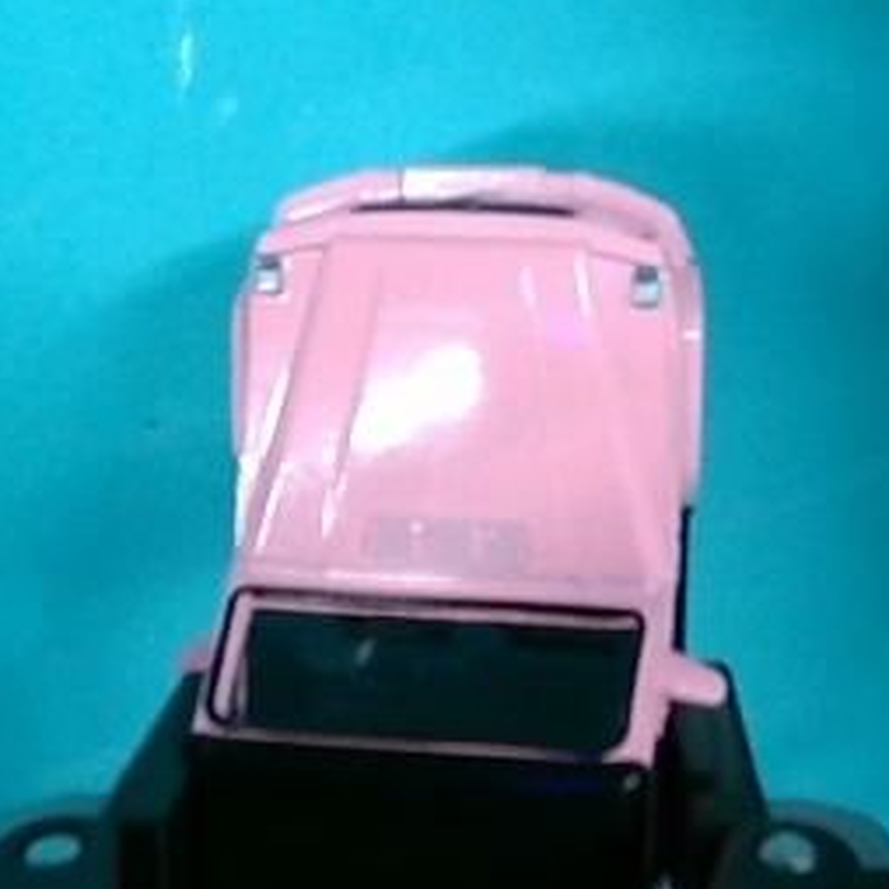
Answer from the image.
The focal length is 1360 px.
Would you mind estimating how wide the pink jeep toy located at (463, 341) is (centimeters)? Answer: 4.8 centimeters
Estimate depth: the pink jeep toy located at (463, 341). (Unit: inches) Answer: 5.5 inches
